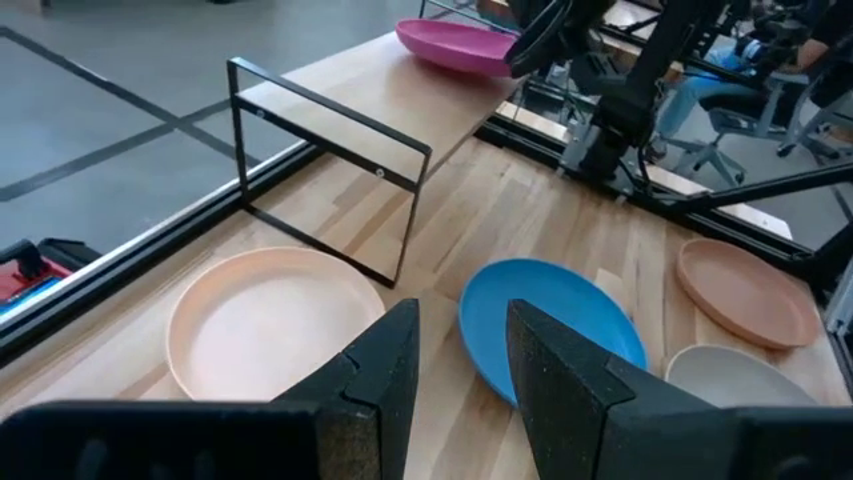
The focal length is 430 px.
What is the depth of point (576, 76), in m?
0.418
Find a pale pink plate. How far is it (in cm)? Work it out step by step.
Pixel: (283, 304)
Opposite edges: (177, 382), (341, 261)
Span in pixels = √((341 - 177)² + (382 - 261)²) = 204 px
Actual span ≈ 18.4 cm
Depth = focal length · actual span / span in pixels = 430 · 18.4 / 204 = 38.8 cm
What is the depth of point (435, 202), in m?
0.598
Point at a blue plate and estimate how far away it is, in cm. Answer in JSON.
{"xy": [535, 280], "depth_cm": 50.2}
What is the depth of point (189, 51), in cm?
257.9
